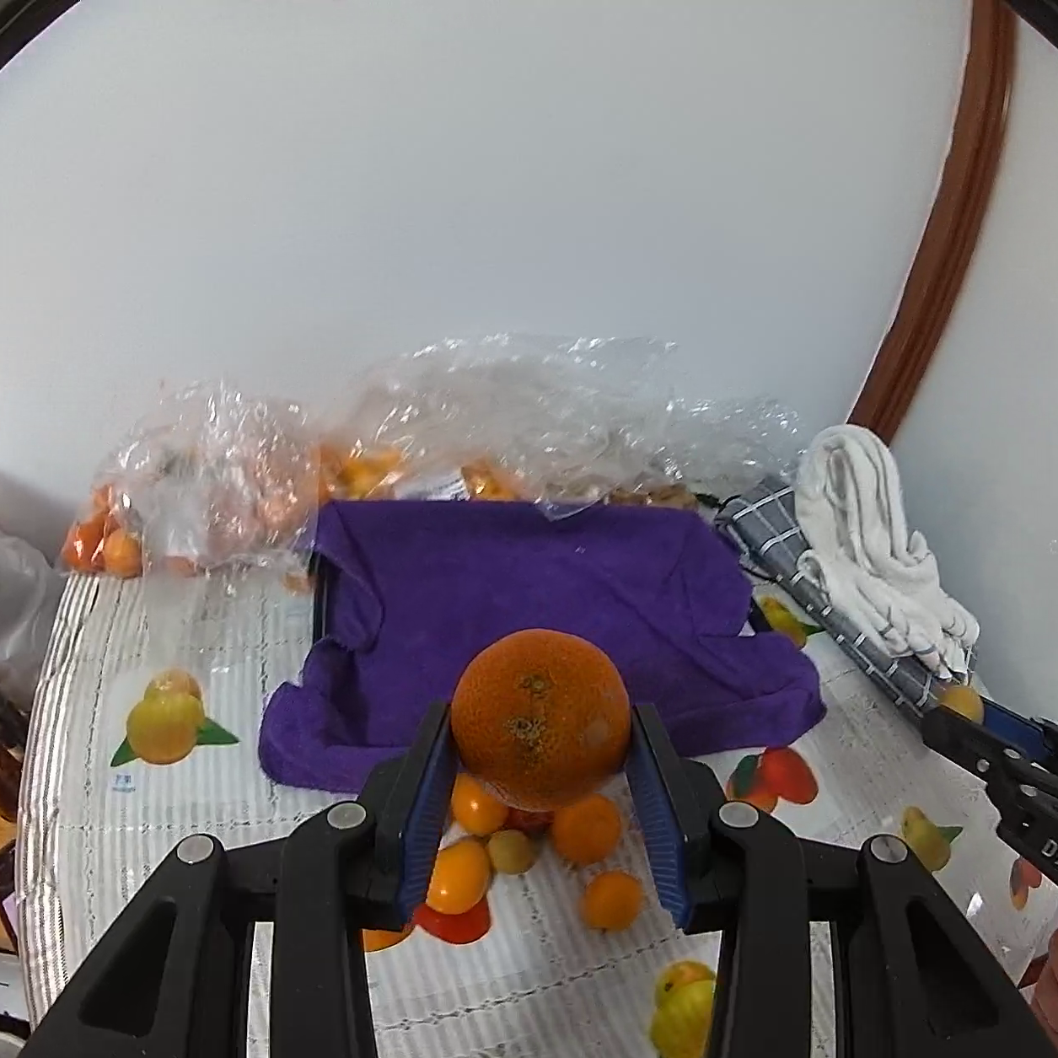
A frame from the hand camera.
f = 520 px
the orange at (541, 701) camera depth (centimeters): 10.3
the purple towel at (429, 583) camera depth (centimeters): 37.1
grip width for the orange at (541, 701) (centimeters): 3.8
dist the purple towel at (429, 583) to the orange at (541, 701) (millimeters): 281
